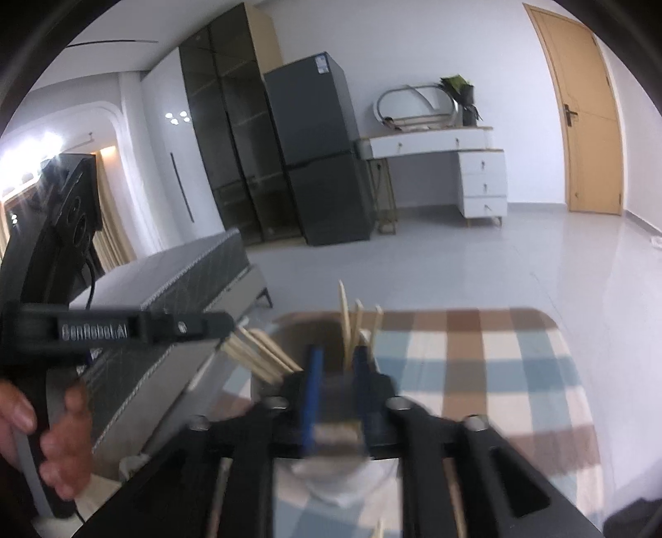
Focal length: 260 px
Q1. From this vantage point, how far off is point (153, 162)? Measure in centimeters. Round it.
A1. It's roughly 191 centimeters from the lens.

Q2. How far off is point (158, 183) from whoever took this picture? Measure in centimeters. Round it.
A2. Estimated at 202 centimeters.

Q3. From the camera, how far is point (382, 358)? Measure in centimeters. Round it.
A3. The depth is 39 centimeters.

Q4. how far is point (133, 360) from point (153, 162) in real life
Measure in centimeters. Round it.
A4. Close to 242 centimeters.

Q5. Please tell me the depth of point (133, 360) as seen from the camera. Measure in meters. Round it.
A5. It's roughly 0.56 meters from the lens.

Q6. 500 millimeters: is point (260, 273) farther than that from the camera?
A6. Yep

